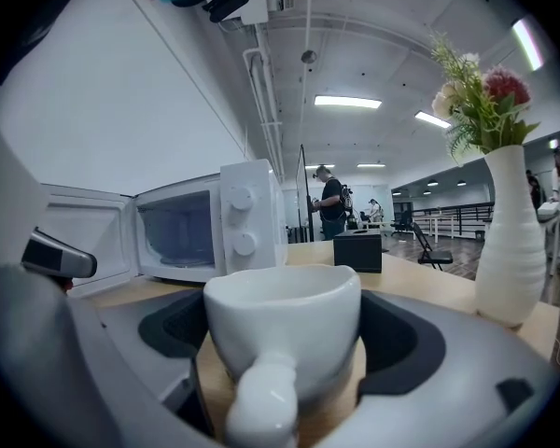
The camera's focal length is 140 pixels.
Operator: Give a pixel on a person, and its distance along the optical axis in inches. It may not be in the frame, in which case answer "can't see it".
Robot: (331,203), 73.3 inches
